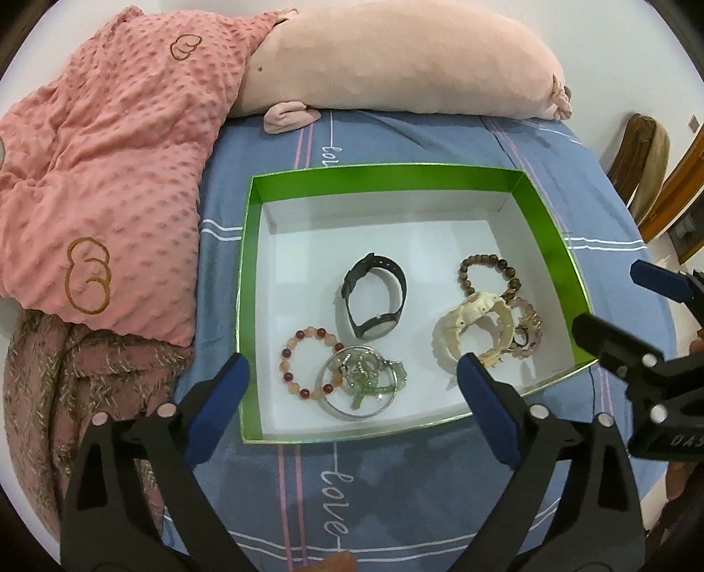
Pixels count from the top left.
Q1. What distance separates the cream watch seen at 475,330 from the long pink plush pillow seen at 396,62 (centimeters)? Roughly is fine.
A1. I get 37 cm.

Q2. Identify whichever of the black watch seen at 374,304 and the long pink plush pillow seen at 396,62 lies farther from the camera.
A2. The long pink plush pillow, by depth.

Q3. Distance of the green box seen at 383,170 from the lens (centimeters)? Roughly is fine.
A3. I'd estimate 22 cm.

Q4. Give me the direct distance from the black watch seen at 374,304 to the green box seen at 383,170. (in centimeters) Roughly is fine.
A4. ~12 cm

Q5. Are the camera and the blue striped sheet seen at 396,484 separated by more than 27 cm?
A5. nope

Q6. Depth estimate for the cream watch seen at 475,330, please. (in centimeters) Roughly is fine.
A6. Around 23 cm.

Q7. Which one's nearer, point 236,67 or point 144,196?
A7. Point 144,196 is nearer.

